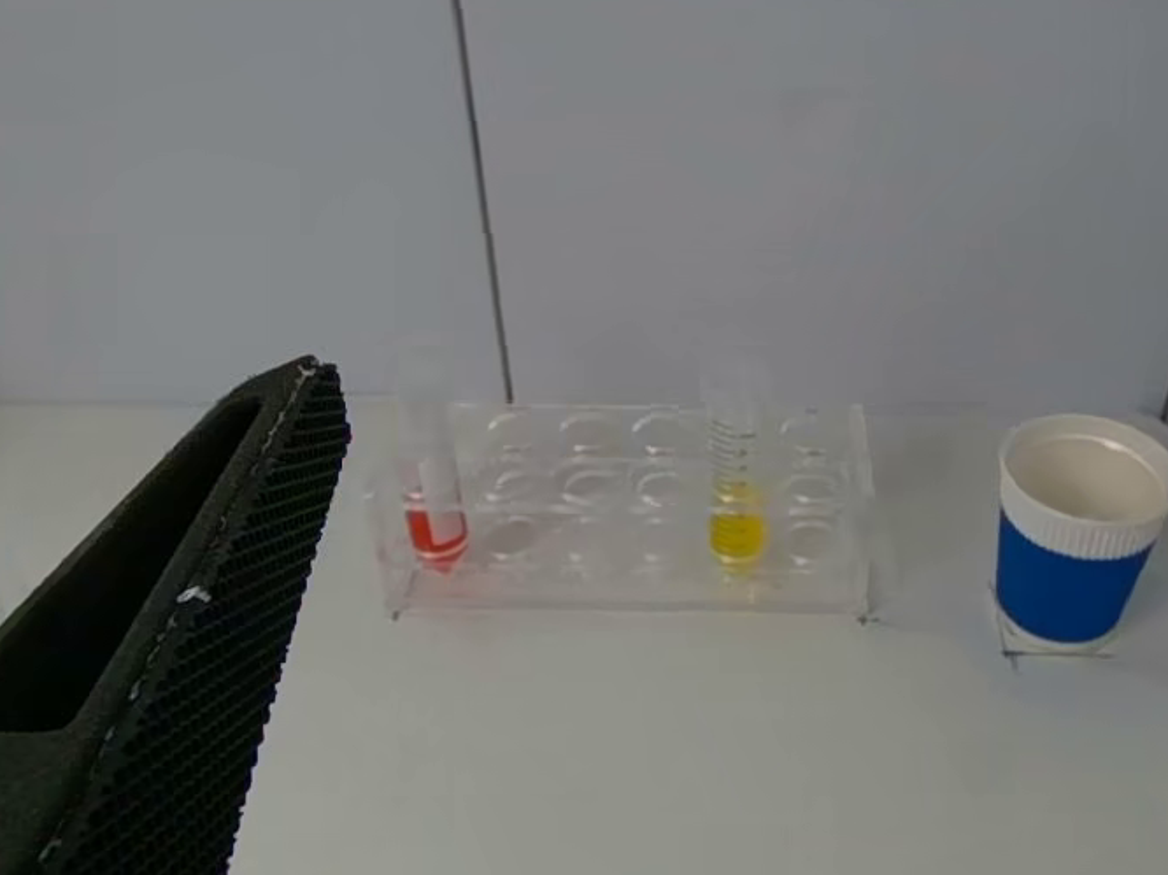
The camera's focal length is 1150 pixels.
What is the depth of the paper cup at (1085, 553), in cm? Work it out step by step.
Actual size: about 10.6 cm
Edges: (1081, 649), (1093, 416)
Apparent size = sqrt((1093 - 1081)^2 + (649 - 416)^2) = 233 px
Distance = focal length * actual size / apparent size = 1150 * 10.6 / 233 = 52.3 cm
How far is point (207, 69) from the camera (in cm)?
58.3
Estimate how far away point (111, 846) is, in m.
0.074
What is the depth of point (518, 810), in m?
0.469
